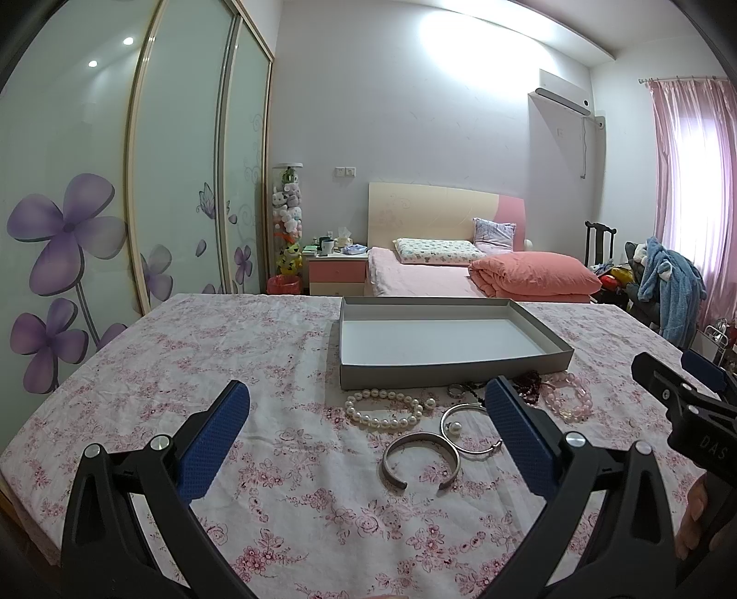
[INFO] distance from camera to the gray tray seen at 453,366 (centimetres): 30.7
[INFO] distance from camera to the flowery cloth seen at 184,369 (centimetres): 31.6
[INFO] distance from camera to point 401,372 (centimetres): 30.5
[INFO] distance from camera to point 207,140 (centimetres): 117.8
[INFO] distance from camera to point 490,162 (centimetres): 224.4
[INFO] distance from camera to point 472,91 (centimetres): 198.9
